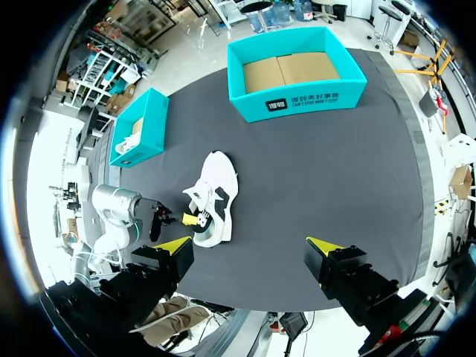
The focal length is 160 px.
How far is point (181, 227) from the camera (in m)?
0.545
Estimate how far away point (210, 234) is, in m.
0.425
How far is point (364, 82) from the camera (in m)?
0.253
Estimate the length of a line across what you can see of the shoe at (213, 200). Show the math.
Physical size ≈ 24.8 cm
Endpoints: (205, 160), (221, 240)
Size in the image = sqrt((221 - 205)^2 + (240 - 160)^2) = 82 px
